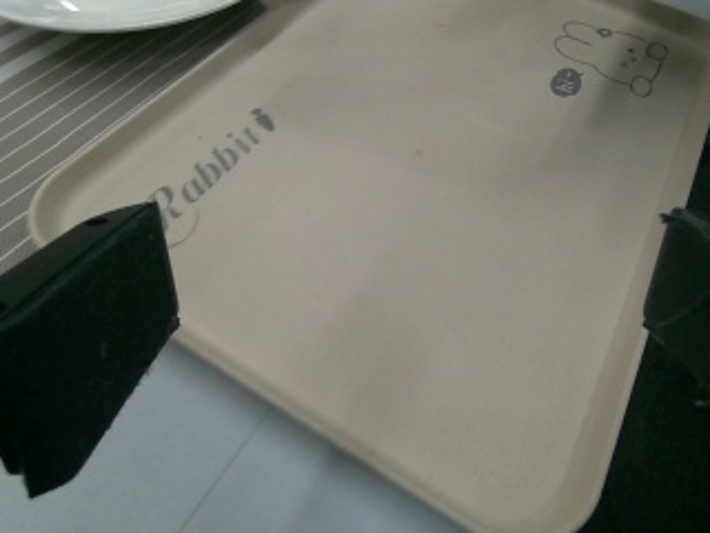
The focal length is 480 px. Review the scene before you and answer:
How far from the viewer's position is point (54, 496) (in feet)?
0.556

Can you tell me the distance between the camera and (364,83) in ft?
0.942

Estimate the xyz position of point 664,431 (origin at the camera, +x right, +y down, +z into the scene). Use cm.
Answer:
(13.1, 7.0, 19.6)

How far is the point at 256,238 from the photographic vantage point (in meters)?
0.226

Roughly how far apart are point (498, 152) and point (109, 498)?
0.237 metres

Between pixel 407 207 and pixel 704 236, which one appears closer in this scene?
pixel 704 236

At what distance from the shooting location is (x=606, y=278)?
0.221m

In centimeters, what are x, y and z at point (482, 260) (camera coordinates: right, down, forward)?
(6.0, -0.3, 22.4)

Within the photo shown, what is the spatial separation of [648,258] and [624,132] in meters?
0.091

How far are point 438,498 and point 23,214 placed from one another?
0.735ft

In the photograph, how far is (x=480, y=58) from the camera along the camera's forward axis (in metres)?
0.306

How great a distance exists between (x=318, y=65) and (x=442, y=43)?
0.085m

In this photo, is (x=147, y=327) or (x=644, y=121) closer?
(x=147, y=327)

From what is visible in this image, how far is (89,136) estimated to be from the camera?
0.854 ft

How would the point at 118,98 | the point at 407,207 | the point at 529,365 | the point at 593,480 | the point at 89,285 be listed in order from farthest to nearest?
the point at 118,98 > the point at 407,207 > the point at 529,365 > the point at 593,480 > the point at 89,285

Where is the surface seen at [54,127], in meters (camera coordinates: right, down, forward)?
(-0.161, -0.075, 0.263)

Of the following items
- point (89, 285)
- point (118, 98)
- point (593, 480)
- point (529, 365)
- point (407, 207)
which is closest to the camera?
point (89, 285)

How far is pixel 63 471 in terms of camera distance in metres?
0.065

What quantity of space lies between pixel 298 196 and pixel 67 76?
165 mm

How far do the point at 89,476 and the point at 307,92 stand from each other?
21.7 cm

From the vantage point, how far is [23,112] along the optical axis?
268 mm

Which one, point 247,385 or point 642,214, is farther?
point 642,214

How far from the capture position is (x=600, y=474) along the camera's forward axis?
16.7cm
